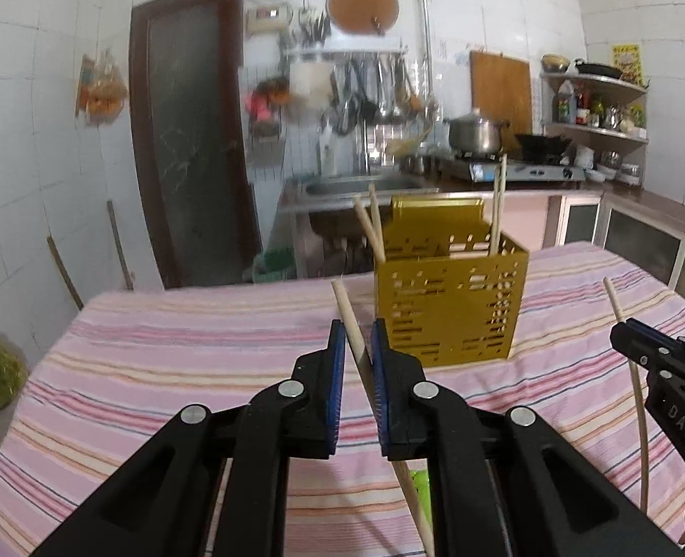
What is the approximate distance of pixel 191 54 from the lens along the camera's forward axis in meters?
1.142

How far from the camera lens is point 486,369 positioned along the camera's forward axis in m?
0.301

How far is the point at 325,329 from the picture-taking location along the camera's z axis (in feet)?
1.286

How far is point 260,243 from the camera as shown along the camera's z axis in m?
1.635

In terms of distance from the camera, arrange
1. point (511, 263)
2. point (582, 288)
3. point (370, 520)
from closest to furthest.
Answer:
1. point (370, 520)
2. point (511, 263)
3. point (582, 288)

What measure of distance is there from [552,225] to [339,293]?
1.460 meters

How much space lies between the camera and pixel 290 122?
4.474 feet

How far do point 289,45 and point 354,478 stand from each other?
1.578 meters

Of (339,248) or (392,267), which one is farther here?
(339,248)

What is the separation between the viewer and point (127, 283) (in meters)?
1.558

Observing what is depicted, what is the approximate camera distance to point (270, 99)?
4.138ft

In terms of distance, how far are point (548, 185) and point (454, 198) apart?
45.61 inches

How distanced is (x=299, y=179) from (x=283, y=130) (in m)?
0.256

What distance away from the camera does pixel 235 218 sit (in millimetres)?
1566

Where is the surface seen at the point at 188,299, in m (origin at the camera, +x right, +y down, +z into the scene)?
(-0.248, 0.037, 0.464)

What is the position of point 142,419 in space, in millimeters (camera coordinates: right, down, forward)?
(-205, 148, 253)

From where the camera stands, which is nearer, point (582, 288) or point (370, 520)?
point (370, 520)

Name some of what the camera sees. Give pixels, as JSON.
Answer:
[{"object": "green utensil", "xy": [421, 488]}]
